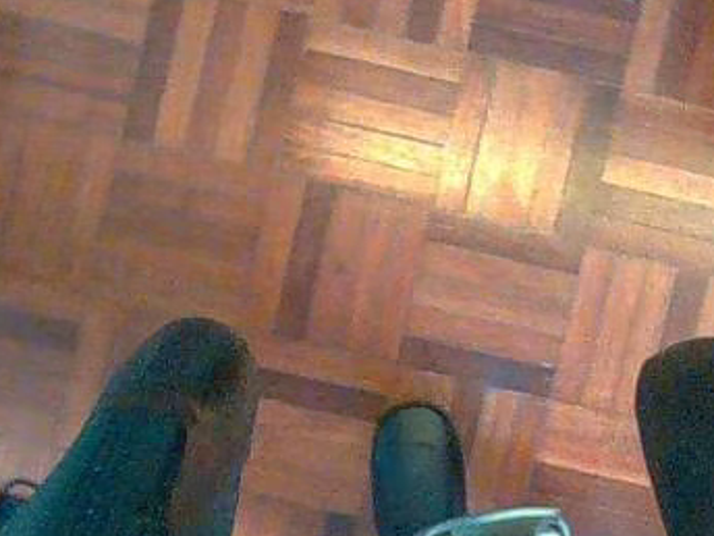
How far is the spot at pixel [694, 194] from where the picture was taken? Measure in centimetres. 65 cm
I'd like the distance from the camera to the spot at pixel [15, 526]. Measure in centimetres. 7 cm
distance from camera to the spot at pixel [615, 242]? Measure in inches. 25 in
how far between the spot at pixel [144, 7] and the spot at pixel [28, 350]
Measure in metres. 0.28 m
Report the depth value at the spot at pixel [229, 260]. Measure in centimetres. 65 cm
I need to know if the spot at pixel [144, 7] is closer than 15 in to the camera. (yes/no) No
